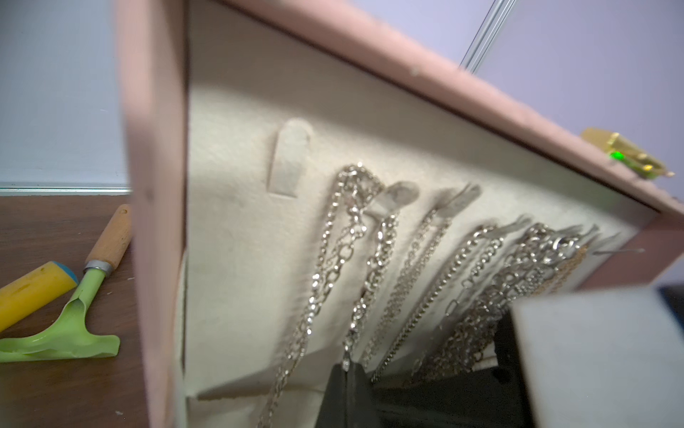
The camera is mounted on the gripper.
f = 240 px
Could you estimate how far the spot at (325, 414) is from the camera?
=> 65 mm
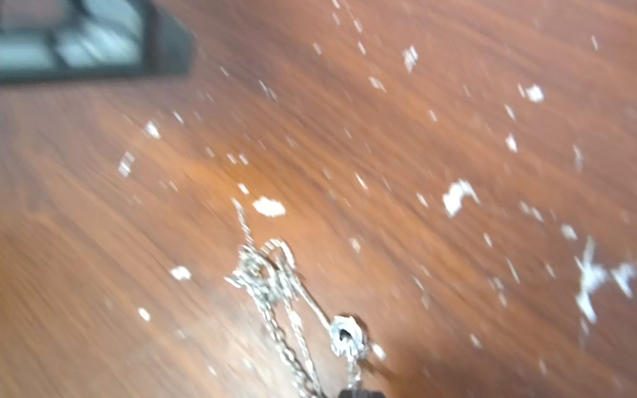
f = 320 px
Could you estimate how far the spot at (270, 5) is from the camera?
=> 199 mm
